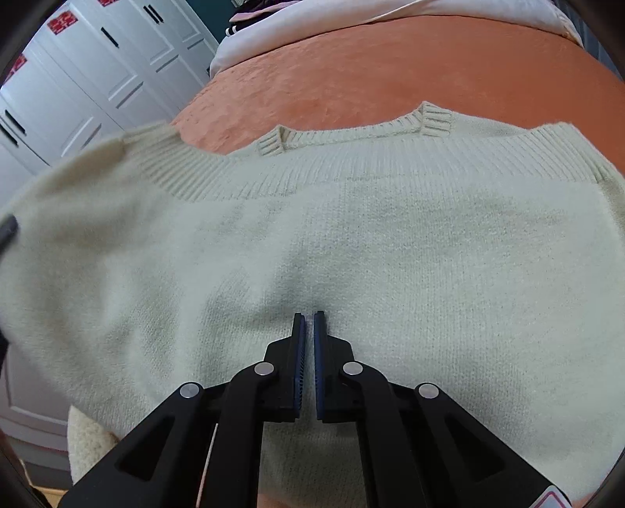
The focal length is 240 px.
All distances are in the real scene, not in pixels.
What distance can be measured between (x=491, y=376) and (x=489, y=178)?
0.357ft

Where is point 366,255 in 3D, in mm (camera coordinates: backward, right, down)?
(-120, 26, -4)

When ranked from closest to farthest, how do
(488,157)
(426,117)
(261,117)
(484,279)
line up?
(484,279) → (488,157) → (426,117) → (261,117)

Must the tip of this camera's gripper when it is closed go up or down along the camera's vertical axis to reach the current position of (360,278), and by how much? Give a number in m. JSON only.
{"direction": "up", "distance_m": 0.029}

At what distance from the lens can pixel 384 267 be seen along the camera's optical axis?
4.53 inches

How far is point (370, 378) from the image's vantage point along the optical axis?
0.072m

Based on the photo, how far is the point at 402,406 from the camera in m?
0.062

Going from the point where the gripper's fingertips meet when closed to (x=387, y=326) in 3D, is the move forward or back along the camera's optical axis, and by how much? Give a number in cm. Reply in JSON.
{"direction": "back", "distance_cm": 2.5}

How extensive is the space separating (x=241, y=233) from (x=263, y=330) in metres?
0.070

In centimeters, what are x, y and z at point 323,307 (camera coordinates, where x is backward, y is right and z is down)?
(-11.9, 0.4, 2.2)

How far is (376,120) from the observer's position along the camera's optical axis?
0.632 ft

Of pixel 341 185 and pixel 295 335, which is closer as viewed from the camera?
pixel 295 335

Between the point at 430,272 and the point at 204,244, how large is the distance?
150 millimetres

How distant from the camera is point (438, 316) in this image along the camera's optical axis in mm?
95

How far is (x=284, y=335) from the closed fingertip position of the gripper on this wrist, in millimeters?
20

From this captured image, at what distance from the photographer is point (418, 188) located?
0.124 meters

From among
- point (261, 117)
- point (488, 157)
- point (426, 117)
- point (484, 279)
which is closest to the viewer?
point (484, 279)

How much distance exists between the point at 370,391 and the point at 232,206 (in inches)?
6.35

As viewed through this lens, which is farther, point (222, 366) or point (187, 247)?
point (187, 247)

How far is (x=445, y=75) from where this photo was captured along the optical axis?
20.0 centimetres

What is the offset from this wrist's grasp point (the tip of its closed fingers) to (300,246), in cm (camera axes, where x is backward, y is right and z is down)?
(-0.3, -0.9, -4.5)

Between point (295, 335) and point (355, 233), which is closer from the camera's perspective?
point (295, 335)

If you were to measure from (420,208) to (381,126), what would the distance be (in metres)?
0.104

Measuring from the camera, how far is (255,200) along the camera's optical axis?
0.561ft

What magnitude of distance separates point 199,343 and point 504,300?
0.537ft

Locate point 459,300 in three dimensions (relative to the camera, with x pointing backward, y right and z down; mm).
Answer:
(-94, 65, 17)

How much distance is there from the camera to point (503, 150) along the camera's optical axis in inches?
4.60
